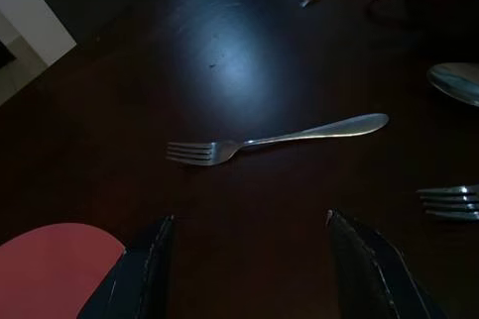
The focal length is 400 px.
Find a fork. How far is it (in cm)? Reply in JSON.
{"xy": [209, 154], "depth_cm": 32.8}
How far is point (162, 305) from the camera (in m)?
0.09
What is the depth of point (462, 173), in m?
0.24
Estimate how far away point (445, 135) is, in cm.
25.6
